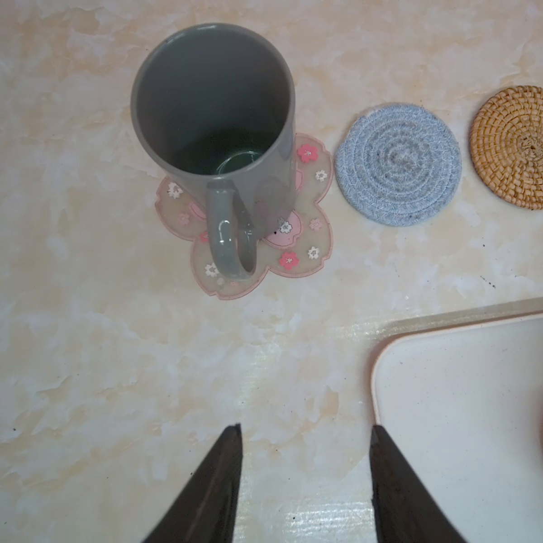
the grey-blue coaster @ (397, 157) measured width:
10 cm
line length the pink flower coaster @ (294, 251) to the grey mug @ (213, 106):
11 cm
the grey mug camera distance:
20 cm
